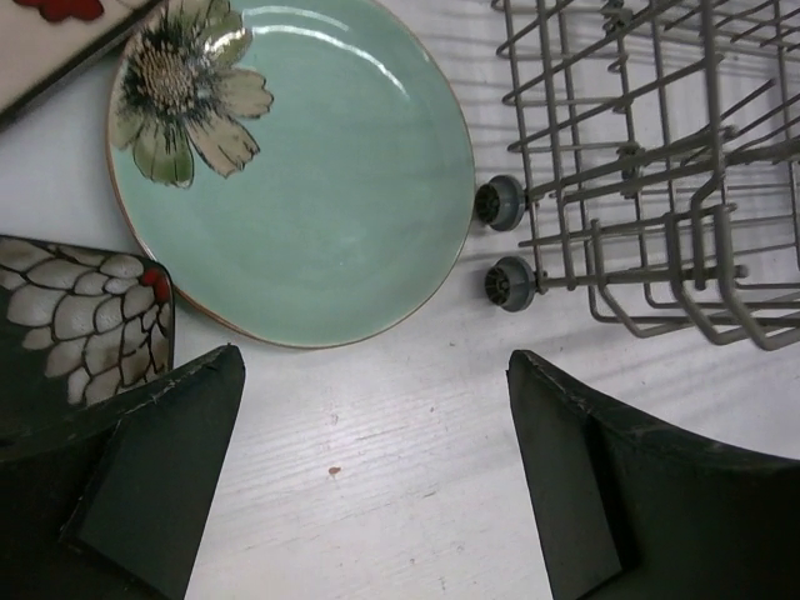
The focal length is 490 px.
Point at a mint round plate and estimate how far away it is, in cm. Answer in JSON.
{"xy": [293, 168], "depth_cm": 26.8}
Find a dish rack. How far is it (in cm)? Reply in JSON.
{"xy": [676, 175], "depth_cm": 20.7}
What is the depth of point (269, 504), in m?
0.26
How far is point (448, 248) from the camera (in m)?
0.29
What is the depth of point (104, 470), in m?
0.08
